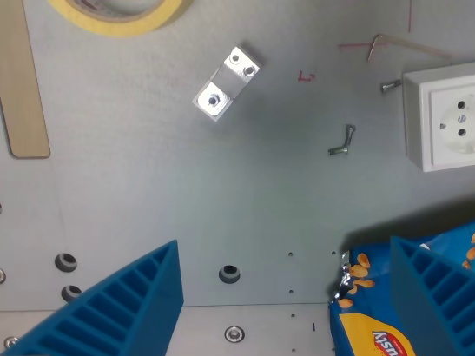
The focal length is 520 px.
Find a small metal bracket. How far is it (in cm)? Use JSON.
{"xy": [226, 83], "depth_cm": 35.7}
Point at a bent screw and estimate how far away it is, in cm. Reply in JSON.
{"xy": [349, 136], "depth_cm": 39.2}
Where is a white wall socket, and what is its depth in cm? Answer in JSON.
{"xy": [460, 118], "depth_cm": 36.1}
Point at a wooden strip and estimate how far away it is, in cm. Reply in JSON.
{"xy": [22, 83], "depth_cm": 38.0}
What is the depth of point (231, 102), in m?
0.364
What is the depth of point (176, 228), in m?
0.422
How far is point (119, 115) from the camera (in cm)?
38.8
